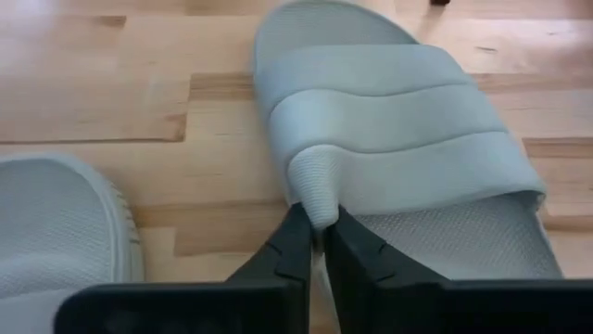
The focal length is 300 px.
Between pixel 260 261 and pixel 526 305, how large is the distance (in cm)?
4.6

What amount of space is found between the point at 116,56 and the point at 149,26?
0.028m

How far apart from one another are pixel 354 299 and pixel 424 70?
5.16 inches

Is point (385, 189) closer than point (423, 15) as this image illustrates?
Yes

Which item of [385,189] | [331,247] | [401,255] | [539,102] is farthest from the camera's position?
[539,102]

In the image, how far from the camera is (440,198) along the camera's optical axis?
0.425 feet

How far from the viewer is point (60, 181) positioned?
12.7 cm

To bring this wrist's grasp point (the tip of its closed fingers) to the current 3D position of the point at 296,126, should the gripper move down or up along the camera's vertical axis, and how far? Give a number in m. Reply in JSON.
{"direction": "up", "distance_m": 0.036}

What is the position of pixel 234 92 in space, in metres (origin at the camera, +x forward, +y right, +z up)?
(0.169, -0.033, 0.042)

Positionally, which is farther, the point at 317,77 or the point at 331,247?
the point at 317,77

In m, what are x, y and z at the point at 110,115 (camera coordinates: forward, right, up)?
(0.161, -0.099, 0.028)

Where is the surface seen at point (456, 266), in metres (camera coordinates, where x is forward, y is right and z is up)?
(0.129, 0.070, -0.043)

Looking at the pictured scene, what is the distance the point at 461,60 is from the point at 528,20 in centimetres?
6.4

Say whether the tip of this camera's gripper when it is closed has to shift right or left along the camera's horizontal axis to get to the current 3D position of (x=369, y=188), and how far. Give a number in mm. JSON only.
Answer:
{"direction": "right", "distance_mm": 22}

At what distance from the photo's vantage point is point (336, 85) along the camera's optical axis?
5.84 inches

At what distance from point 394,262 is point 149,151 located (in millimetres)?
133

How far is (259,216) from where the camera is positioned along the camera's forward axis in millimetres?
144

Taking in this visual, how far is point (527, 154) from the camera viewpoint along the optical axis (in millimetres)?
161

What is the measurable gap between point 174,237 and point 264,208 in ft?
0.142

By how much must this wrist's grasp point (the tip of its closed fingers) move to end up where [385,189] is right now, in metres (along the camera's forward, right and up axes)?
(0.022, 0.030, 0.009)

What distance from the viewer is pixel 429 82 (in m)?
0.154

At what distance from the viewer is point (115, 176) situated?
14.8 cm

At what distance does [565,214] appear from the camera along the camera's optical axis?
14.9 cm

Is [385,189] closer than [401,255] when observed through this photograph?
No

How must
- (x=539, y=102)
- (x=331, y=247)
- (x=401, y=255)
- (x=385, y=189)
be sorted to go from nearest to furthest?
(x=401, y=255) → (x=331, y=247) → (x=385, y=189) → (x=539, y=102)

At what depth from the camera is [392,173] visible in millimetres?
134

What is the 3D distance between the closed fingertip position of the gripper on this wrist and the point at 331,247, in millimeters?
18
